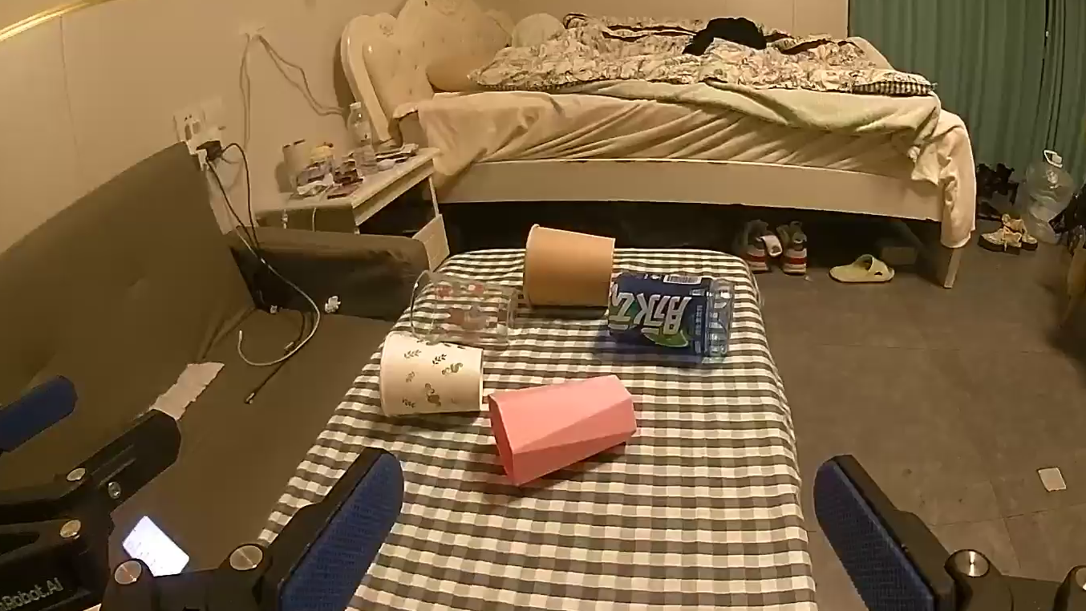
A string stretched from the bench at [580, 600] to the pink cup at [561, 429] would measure 11.4 cm.
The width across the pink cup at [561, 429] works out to 5.9 cm.
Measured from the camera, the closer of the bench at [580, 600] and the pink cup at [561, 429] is the bench.
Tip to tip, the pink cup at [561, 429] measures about 10.0 cm.
